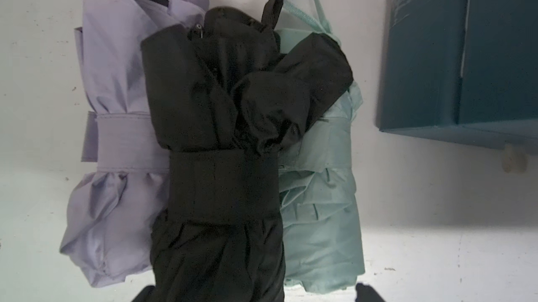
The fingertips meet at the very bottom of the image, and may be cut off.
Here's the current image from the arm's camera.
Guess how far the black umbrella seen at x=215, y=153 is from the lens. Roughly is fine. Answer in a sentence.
The distance from the camera to the black umbrella seen at x=215, y=153 is 0.13 m.

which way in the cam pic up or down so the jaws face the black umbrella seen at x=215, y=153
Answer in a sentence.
Seen from the hand camera, aiming at the black umbrella seen at x=215, y=153 calls for a shift up.

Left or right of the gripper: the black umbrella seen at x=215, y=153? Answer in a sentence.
To line up with the black umbrella seen at x=215, y=153, the gripper must shift left.

